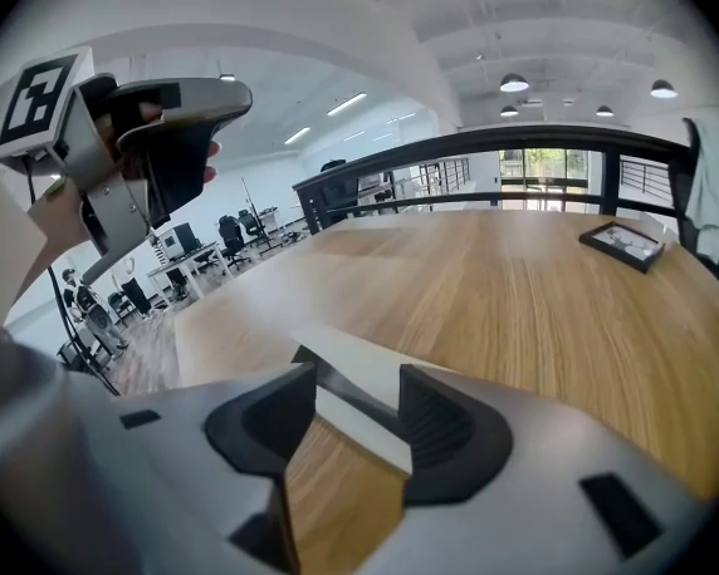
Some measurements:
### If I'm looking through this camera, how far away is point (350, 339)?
Roughly 8.7 inches.

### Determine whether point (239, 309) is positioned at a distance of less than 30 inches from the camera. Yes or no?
Yes.

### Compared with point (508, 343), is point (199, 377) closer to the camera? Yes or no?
No.

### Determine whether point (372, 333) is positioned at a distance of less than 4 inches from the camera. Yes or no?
No.

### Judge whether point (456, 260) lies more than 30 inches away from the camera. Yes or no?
No.

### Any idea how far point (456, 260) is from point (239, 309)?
Roughly 18.0 inches.

